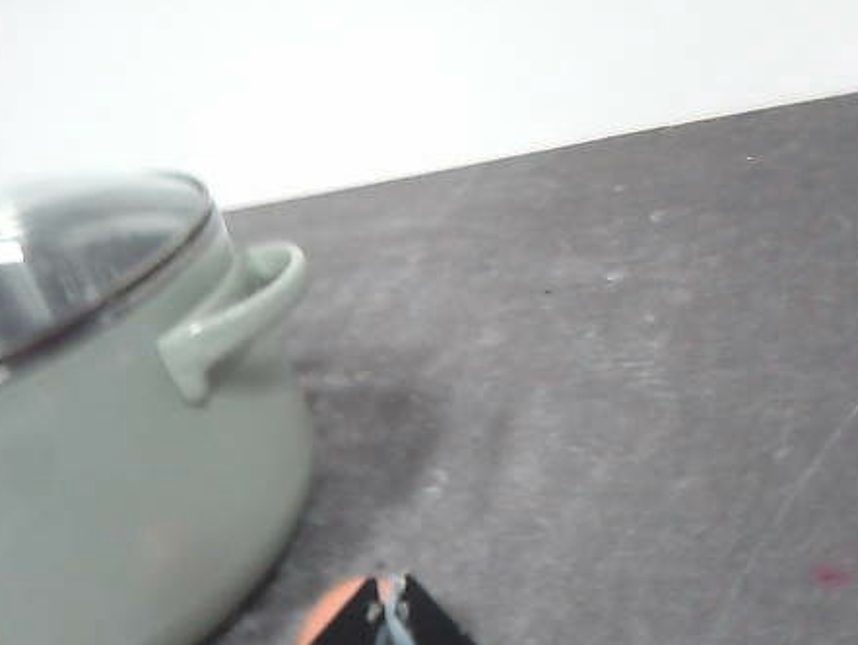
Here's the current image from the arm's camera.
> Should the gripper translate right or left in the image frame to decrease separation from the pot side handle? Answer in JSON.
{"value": "left"}
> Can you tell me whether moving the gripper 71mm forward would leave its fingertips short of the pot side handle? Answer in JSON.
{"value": true}
